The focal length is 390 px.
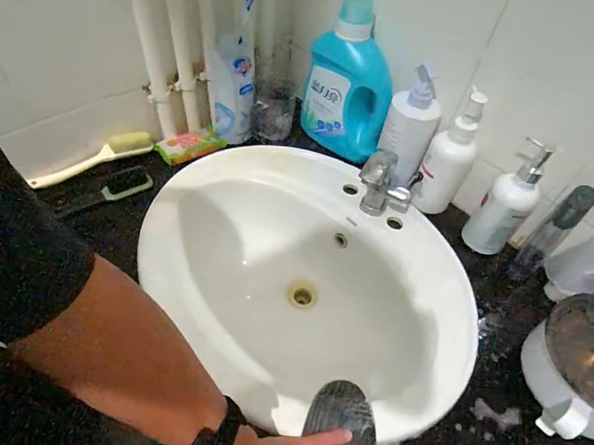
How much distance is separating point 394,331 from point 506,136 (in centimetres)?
33.8

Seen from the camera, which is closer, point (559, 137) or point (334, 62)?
point (559, 137)

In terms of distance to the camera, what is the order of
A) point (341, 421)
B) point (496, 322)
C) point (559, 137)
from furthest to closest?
point (496, 322), point (559, 137), point (341, 421)

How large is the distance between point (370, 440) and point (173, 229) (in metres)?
0.424

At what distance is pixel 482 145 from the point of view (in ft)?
2.005

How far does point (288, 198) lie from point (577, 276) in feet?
1.512

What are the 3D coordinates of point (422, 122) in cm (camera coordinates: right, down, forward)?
(19.8, -15.9, 62.4)

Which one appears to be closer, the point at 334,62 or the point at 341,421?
the point at 341,421

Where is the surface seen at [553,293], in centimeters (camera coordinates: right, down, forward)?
(39.3, 10.8, 60.3)

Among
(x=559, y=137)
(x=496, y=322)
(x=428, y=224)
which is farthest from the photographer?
(x=428, y=224)

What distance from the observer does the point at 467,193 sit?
69.2 centimetres

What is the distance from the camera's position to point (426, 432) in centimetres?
47.6

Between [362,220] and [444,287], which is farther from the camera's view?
[362,220]

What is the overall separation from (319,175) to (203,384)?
0.463 metres

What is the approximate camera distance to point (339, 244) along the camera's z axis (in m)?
0.689

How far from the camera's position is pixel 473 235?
2.108ft

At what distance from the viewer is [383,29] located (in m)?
0.714

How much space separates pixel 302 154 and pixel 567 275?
474 millimetres

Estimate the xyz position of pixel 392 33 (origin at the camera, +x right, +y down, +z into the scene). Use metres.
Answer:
(0.172, -0.340, 0.710)

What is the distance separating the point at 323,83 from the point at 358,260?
32.7 centimetres

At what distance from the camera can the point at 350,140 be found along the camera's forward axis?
772 mm

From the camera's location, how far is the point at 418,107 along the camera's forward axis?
0.628 metres

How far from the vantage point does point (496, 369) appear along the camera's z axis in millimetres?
554
